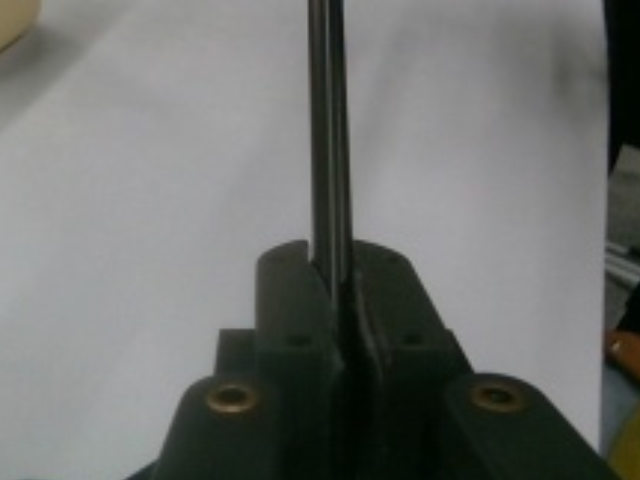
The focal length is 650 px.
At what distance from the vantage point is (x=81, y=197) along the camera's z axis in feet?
0.764

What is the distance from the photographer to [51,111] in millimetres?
259

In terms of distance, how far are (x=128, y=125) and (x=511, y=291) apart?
0.171 meters

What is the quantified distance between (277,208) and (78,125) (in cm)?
8.9

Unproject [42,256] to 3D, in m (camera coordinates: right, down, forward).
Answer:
(-0.094, 0.005, 0.211)

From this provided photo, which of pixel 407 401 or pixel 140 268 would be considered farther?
pixel 140 268

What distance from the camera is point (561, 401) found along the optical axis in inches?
9.16

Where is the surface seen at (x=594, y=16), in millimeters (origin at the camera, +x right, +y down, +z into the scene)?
(194, -159, 477)

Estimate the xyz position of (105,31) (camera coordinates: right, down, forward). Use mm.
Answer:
(-105, -101, 306)

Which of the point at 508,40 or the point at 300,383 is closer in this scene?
the point at 300,383

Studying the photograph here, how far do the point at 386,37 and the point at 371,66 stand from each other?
3.8cm

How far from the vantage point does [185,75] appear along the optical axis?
300mm

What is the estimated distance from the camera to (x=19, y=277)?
0.203 m

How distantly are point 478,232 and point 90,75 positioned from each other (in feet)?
0.604

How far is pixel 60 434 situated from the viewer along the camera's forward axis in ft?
0.570

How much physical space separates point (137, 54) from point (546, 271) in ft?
0.686

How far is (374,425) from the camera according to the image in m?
0.079

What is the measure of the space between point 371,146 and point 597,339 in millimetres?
126

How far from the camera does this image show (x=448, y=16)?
41.7 centimetres

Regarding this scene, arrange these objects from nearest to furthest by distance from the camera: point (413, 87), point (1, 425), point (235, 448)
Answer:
point (235, 448), point (1, 425), point (413, 87)

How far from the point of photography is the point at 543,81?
1.286 ft

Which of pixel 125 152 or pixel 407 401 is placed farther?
pixel 125 152

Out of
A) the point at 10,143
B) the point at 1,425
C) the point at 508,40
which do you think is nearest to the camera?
the point at 1,425
